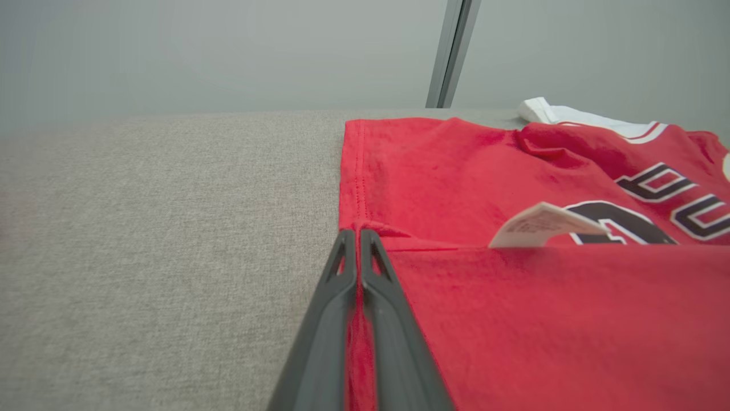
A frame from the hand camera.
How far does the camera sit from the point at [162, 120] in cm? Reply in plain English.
Somewhere near 29.0cm.
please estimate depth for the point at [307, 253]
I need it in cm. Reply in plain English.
I'd estimate 14.9cm.
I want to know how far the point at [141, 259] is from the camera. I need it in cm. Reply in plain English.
It's 14.2cm away.
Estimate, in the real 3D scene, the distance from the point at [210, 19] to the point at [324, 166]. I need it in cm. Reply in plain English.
Somewhere around 39.1cm.
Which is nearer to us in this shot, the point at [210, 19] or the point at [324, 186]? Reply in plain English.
The point at [324, 186] is the nearer one.
